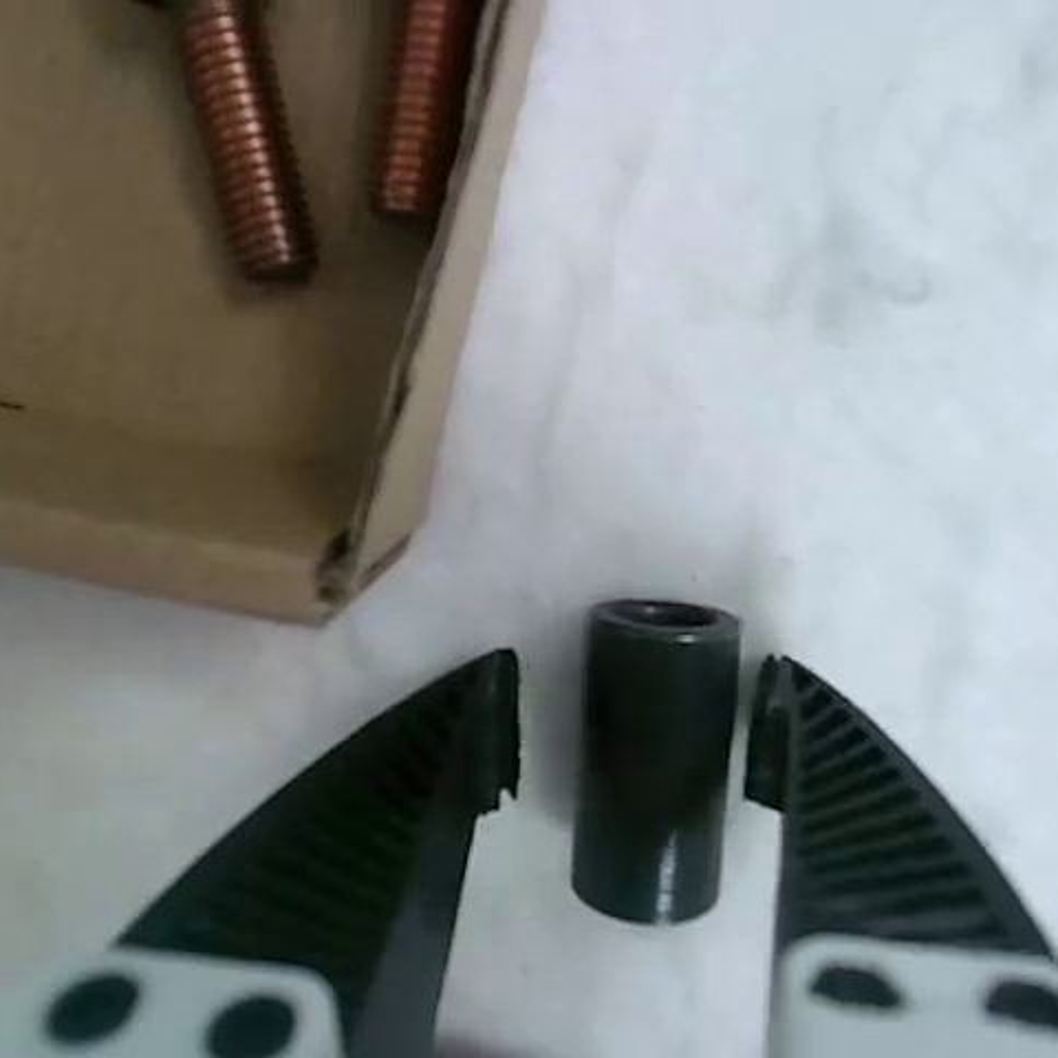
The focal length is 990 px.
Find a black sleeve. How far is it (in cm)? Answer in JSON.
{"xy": [655, 761], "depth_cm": 11.4}
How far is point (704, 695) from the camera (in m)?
0.113
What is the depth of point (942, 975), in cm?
7.6
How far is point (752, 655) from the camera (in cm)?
12.7
